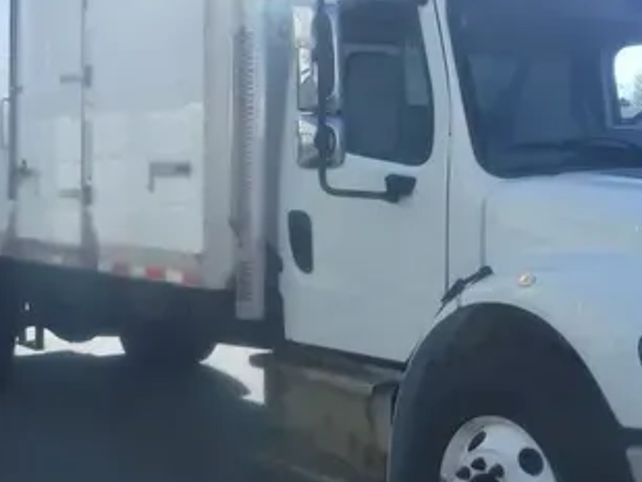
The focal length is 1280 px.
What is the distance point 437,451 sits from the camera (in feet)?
15.8

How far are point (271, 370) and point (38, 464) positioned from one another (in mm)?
2320

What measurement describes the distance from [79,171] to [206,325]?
4.04 ft

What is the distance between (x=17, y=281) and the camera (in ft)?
31.5

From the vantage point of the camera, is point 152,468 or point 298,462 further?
point 152,468

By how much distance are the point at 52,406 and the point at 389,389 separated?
16.5ft

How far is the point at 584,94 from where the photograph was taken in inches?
205

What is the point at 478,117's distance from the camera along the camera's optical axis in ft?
16.2

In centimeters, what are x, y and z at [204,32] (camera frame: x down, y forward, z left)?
(-97, 591, 54)

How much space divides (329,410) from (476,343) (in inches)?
44.2

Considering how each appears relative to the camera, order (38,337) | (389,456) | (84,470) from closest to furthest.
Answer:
1. (389,456)
2. (84,470)
3. (38,337)

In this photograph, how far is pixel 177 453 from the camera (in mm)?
7897

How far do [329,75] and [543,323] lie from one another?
139 cm

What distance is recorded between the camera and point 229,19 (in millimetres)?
5762

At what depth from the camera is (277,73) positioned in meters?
5.75

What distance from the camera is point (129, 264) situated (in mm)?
6711

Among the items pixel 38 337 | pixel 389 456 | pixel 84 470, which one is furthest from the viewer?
pixel 38 337

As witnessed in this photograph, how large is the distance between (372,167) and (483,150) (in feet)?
1.75

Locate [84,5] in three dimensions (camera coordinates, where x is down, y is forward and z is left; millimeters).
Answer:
(-1330, 7231, 1334)

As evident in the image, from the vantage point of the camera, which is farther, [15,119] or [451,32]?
[15,119]

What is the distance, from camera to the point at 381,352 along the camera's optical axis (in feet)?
17.7

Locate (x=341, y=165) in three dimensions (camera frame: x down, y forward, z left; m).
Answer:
(-0.31, 5.22, -0.09)

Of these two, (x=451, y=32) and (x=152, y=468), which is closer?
(x=451, y=32)
